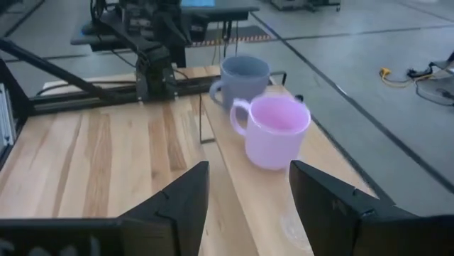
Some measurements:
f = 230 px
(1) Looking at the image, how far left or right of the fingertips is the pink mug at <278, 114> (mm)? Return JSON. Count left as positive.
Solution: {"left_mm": -67}
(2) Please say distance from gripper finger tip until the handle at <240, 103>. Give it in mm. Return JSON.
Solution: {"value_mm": 250}
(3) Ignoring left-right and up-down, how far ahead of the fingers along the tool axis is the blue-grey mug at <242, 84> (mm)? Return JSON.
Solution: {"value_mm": 286}
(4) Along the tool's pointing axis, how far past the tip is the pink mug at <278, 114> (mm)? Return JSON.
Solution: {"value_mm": 247}
